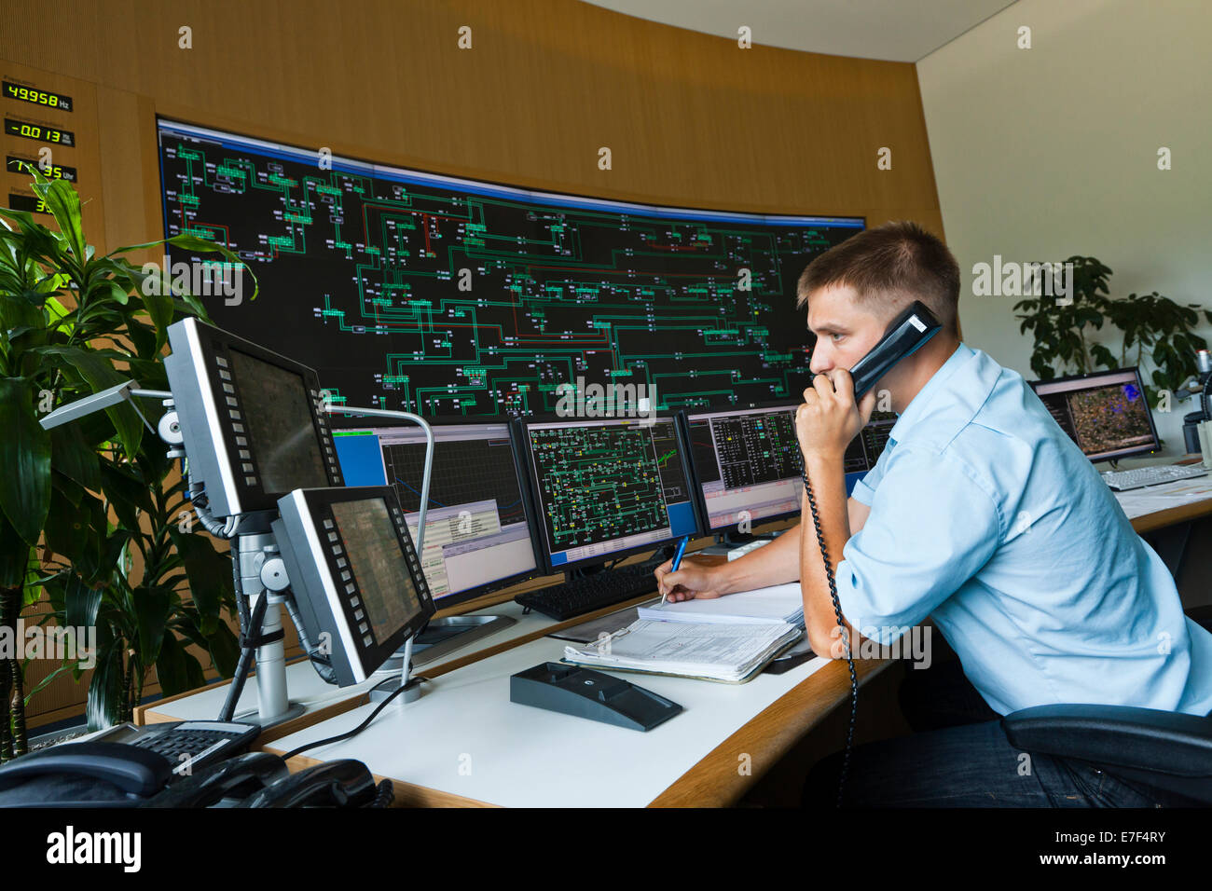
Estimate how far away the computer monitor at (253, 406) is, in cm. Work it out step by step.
Opposite edges: (195, 318), (244, 514)
True size parallel to the image plane ≈ 23.6 cm
Size in the image = √((244 - 195)² + (514 - 318)²) = 202 px
Focal length ≈ 750 px
Distance from the camera = focal length × true size / size in the image = 750 × 23.6 / 202 = 87.6 cm
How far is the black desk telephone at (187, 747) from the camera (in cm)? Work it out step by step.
Opposite edges: (130, 744), (259, 725)
True size parallel to the image plane ≈ 15.9 cm
Size in the image = √((259 - 130)² + (744 - 725)²) = 130 px
Distance from the camera = focal length × true size / size in the image = 750 × 15.9 / 130 = 91.7 cm
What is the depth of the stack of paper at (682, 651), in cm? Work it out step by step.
Opposite edges: (565, 646), (780, 652)
True size parallel to the image plane ≈ 33.9 cm
Size in the image = √((780 - 565)² + (652 - 646)²) = 215 px
Distance from the camera = focal length × true size / size in the image = 750 × 33.9 / 215 = 118.3 cm
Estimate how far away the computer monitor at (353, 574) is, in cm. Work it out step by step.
Opposite edges: (299, 488), (360, 683)
True size parallel to the image plane ≈ 22.3 cm
Size in the image = √((360 - 299)² + (683 - 488)²) = 204 px
Distance from the camera = focal length × true size / size in the image = 750 × 22.3 / 204 = 82.0 cm
